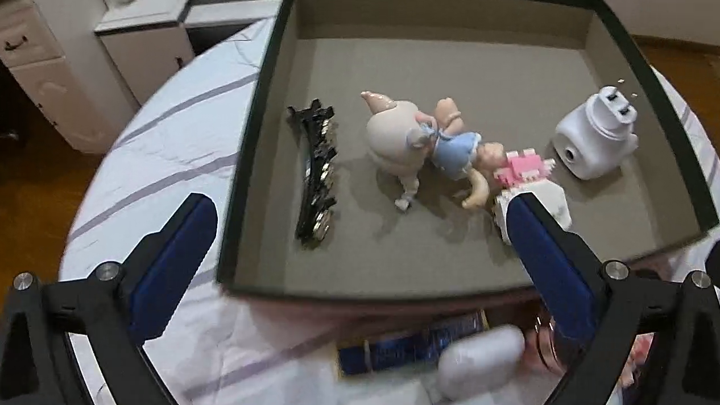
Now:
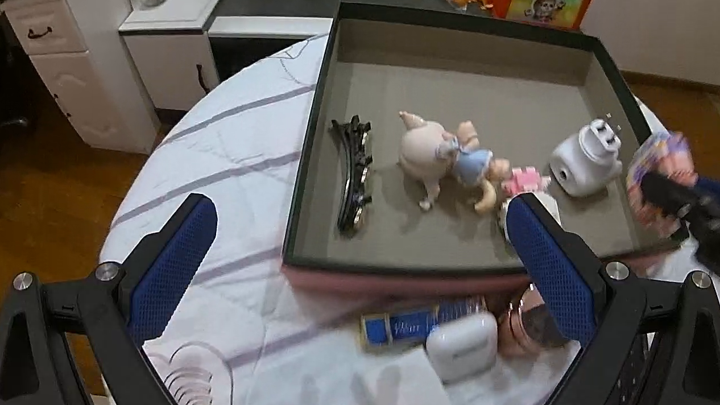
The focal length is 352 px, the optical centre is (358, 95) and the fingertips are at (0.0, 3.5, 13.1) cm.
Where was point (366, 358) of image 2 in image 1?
[343, 389]
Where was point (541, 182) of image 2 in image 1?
[543, 166]
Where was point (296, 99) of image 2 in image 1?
[250, 86]
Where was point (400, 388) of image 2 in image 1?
out of view
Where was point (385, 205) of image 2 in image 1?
[354, 206]
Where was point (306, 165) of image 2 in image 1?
[249, 166]
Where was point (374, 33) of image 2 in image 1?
[339, 3]
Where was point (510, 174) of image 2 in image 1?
[505, 160]
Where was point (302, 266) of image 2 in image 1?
[247, 291]
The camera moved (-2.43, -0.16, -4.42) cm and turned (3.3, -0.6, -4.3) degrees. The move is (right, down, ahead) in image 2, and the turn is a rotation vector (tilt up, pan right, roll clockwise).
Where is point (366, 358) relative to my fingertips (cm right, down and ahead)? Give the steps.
In image 1: (343, 389)
Lens distortion: too large to triangulate
Depth by eye ≈ 16.6 cm
Right of the camera ≈ 0.5 cm
Down from the camera ≈ 15.7 cm
Offset = (right, down, depth) - fingertips = (0.5, 15.7, 16.6) - (0.0, 3.5, 13.1) = (0.5, 12.2, 3.5) cm
Would the fingertips close on that exact spot? no
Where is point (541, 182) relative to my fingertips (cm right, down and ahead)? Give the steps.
In image 1: (543, 166)
Lens distortion: too large to triangulate
Depth by eye ≈ 22.6 cm
Right of the camera ≈ 13.4 cm
Down from the camera ≈ 6.4 cm
Offset = (right, down, depth) - fingertips = (13.4, 6.4, 22.6) - (0.0, 3.5, 13.1) = (13.4, 2.9, 9.5) cm
Would the fingertips close on that exact spot? no
